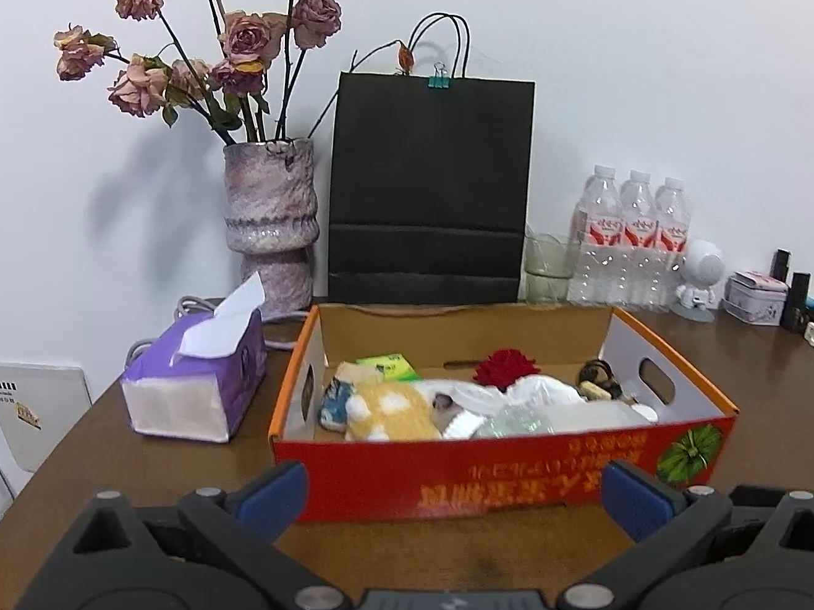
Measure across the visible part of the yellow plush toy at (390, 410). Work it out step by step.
Physical size ≈ 6.1 cm
Opposite edges: (346, 412), (431, 410)
Size in pixels = √((431 - 346)² + (412 - 410)²) = 85 px
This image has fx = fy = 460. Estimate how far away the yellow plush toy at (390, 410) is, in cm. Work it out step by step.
Depth = focal length · physical size / size in pixels = 460 · 6.1 / 85 = 33.0 cm
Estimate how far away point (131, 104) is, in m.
0.351
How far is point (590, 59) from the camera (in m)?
0.589
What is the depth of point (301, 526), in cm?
27.9
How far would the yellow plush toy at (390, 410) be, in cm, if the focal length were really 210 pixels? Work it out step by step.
Depth = focal length · physical size / size in pixels = 210 · 6.1 / 85 = 15.1 cm
